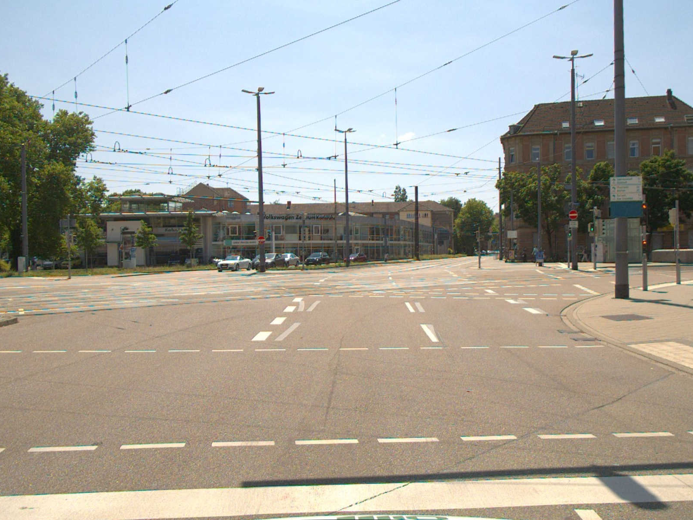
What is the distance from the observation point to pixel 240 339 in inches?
510

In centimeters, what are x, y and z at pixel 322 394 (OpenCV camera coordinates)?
(-27, 144, 788)

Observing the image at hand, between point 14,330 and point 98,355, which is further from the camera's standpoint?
point 14,330

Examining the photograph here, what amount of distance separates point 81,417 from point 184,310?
489 inches

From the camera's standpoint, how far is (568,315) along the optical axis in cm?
1805

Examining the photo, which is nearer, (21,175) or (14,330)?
(14,330)

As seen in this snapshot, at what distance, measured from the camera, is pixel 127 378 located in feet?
29.0

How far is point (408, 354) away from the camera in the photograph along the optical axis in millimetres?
10884

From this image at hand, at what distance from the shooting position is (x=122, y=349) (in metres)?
11.7

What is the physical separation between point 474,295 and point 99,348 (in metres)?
15.1

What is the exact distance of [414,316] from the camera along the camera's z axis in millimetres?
17409

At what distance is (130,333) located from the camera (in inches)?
546

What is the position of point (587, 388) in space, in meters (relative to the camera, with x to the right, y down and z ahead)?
(2.87, 1.45, 8.27)

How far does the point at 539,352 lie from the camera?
11.2 m

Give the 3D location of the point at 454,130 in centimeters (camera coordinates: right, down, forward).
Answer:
(422, -482, 2716)

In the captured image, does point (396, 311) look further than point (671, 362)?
Yes

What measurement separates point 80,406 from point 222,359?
343 centimetres

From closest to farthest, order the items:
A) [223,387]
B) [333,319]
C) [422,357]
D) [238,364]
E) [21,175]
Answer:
[223,387] → [238,364] → [422,357] → [333,319] → [21,175]

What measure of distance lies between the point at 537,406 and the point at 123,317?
12290 mm

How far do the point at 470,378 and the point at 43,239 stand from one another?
78.3m

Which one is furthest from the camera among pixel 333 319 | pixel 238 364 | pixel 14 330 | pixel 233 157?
pixel 233 157

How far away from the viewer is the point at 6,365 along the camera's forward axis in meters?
9.77

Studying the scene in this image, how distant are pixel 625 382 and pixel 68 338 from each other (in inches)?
381
